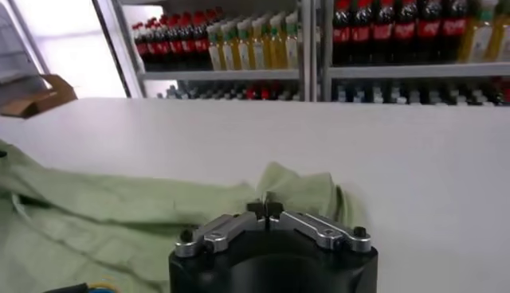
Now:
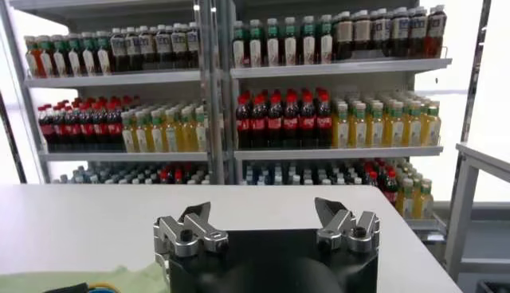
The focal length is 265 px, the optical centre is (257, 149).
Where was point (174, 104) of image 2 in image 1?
[260, 14]
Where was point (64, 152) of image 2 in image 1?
[158, 71]
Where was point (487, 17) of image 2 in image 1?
out of view
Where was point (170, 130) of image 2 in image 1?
[257, 44]
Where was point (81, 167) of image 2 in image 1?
[173, 86]
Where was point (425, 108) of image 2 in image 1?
out of view
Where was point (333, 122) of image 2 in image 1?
[468, 26]
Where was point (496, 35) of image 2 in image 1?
out of view
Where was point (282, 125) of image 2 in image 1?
[393, 33]
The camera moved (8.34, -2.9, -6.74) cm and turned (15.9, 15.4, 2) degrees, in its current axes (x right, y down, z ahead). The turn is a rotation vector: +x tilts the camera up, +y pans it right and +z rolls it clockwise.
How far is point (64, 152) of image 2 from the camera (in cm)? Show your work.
Match in image 1: (158, 71)
Lens distortion: small
Without the rotation = (158, 71) rotated by (-15.9, -15.4, -2) degrees = (70, 146)
Parallax in x = 70 − 64 = 6 px, too small to triangulate
Depth ≈ 130.3 cm
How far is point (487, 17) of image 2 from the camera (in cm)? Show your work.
Match in image 1: out of view, so can't triangulate
Depth ≈ 88.6 cm
